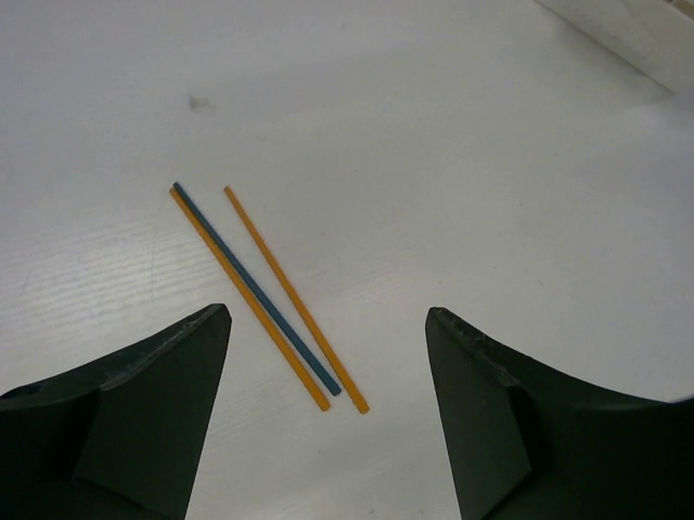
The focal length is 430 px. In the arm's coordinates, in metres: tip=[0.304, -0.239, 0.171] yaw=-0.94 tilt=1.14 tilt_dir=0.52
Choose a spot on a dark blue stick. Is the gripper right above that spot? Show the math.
Dark blue stick: at (293, 336)
Where the gripper would land: (281, 342)
Offset right in the image ≈ 0.007 m
Offset up in the image ≈ 0.005 m
Image right, in the arm's axes = (cos(yaw), sin(yaw)) = (cos(-0.94), sin(-0.94)) = (0.590, -0.808)
Image up, in the arm's axes = (-sin(yaw), cos(yaw)) = (0.808, 0.590)
Move = offset right × image right + offset up × image up = 0.007 × (0.590, -0.808) + 0.005 × (0.808, 0.590) = (0.008, -0.003) m
Goal = tip + move = (0.304, -0.239) + (0.008, -0.003) = (0.312, -0.242) m
Length of the move = √(0.008² + (-0.003)²) = 0.009 m
Lined up (within 0.02 m)? 0.009 < 0.02, so yes
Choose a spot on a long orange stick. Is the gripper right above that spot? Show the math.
Long orange stick: at (331, 356)
Where the gripper would land: (281, 342)
Offset right in the image ≈ 0.034 m
Offset up in the image ≈ -0.009 m
Image right, in the arm's axes = (cos(yaw), sin(yaw)) = (cos(-0.94), sin(-0.94)) = (0.590, -0.808)
Image up, in the arm's axes = (-sin(yaw), cos(yaw)) = (0.808, 0.590)
Move = offset right × image right + offset up × image up = 0.034 × (0.590, -0.808) + (-0.009) × (0.808, 0.590) = (0.013, -0.033) m
Goal = tip + move = (0.304, -0.239) + (0.013, -0.033) = (0.317, -0.272) m
Length of the move = √(0.013² + (-0.033)²) = 0.035 m
Lined up (within 0.02 m)? 0.035 ≥ 0.02, so no
